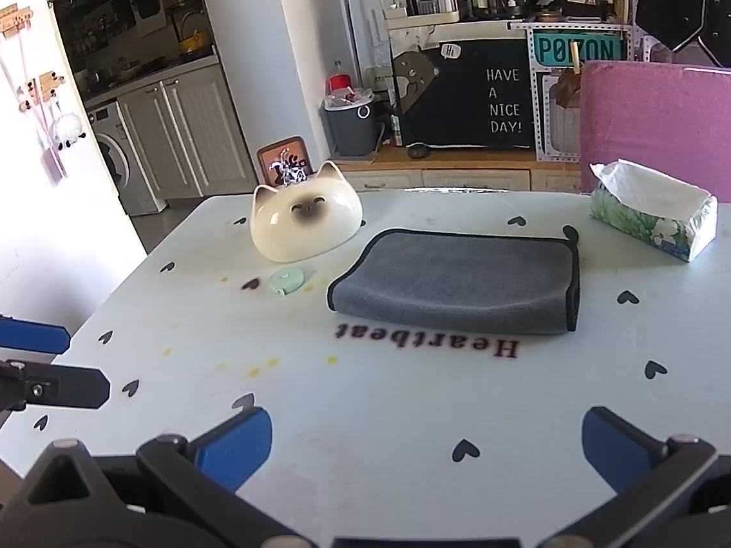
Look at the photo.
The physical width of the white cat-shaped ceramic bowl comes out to 11 centimeters.
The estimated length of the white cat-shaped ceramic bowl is 18 centimeters.
